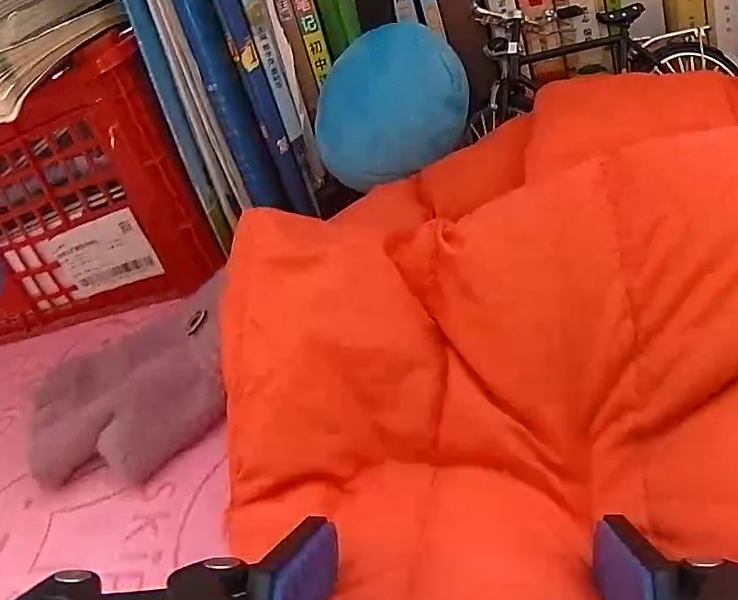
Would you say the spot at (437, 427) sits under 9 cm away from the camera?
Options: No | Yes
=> No
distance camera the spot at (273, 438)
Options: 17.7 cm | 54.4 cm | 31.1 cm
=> 17.7 cm
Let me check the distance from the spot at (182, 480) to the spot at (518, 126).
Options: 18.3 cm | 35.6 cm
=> 18.3 cm
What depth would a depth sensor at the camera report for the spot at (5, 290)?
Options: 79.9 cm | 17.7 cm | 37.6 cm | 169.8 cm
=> 37.6 cm
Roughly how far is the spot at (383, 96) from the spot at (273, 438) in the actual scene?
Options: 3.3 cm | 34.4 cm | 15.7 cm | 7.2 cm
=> 15.7 cm
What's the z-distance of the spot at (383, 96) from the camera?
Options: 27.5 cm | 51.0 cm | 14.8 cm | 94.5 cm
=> 27.5 cm
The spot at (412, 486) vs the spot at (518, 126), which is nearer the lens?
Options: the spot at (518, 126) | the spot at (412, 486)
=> the spot at (412, 486)
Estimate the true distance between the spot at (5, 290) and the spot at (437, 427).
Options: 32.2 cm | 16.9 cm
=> 32.2 cm
